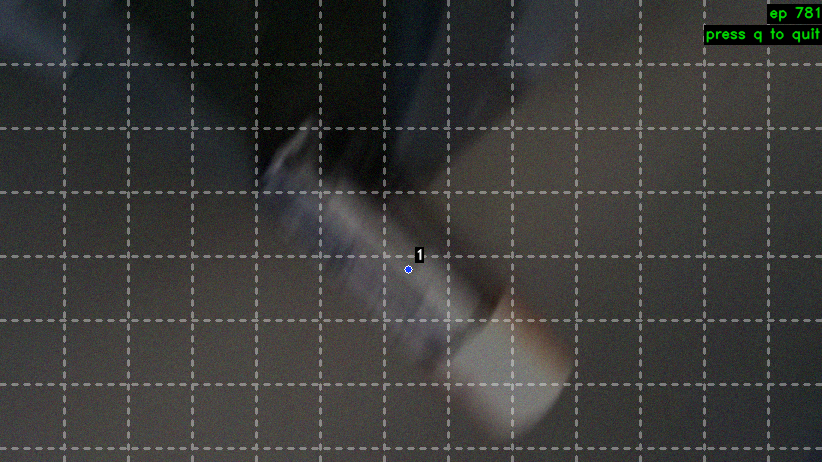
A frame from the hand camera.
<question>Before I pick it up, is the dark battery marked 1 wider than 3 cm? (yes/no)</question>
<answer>no</answer>
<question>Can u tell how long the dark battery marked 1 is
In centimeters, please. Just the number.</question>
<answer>5</answer>
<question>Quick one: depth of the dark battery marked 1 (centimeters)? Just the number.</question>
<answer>10</answer>
